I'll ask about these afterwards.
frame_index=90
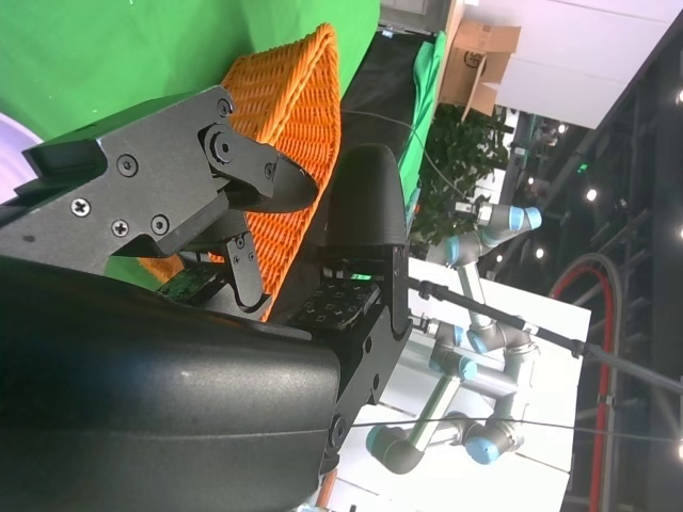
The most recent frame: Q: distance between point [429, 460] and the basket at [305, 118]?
About 1.72 m
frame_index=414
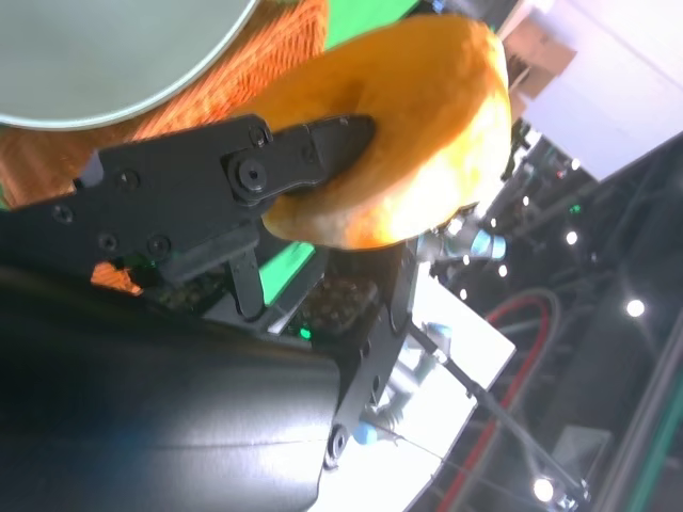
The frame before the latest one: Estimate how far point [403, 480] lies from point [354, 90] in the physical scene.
About 1.57 m
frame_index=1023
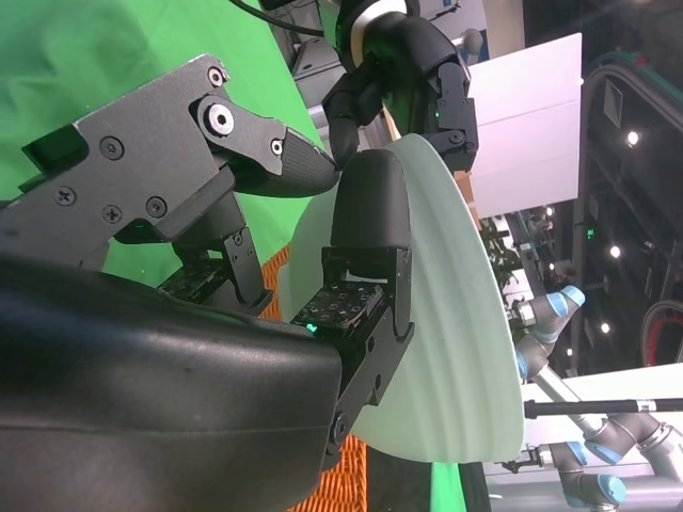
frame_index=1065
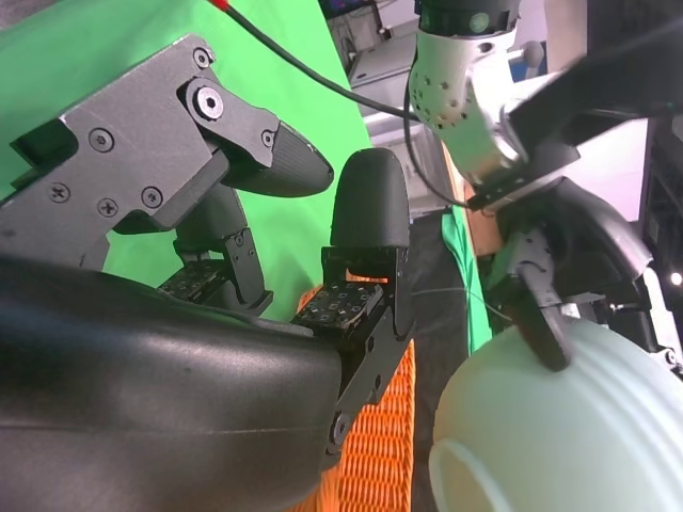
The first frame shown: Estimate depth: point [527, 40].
About 2.21 m
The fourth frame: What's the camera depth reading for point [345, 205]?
About 0.15 m
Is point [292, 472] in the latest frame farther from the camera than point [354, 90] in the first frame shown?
No
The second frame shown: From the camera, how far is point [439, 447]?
About 1.93 m
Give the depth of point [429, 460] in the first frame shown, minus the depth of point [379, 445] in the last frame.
1.36 m
